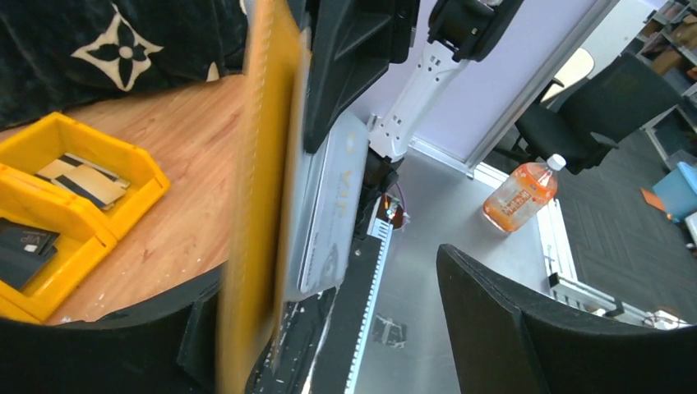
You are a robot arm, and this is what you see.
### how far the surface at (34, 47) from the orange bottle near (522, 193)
Looks like 87.0 cm.

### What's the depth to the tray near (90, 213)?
Approximately 44.3 cm.

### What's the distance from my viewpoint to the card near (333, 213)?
About 16.0 cm.

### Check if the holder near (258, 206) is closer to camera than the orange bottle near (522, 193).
yes

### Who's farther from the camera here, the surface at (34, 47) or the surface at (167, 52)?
That would be the surface at (167, 52).

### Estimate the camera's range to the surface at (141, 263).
Estimated at 49.6 cm.

